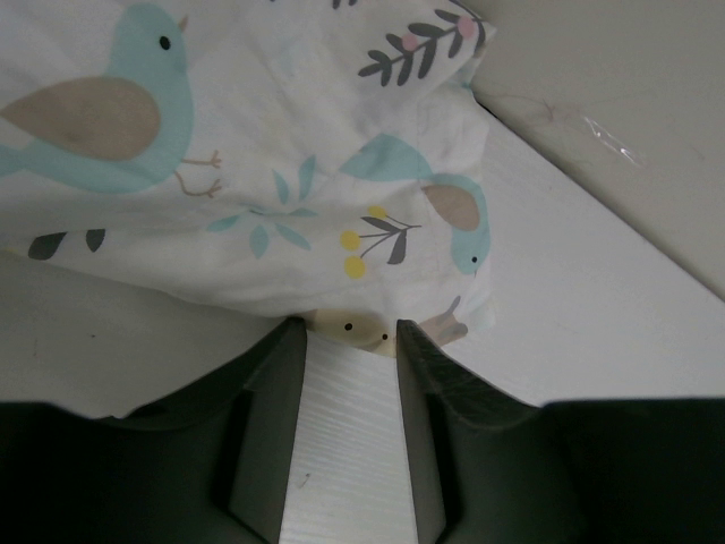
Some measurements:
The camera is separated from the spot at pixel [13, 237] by 9.7 centimetres.
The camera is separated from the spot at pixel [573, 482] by 3.1 centimetres.
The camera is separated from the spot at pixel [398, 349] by 13.9 centimetres.
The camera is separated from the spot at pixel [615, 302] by 22.3 centimetres.
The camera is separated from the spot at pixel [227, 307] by 13.8 centimetres.
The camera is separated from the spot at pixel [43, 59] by 7.8 centimetres.
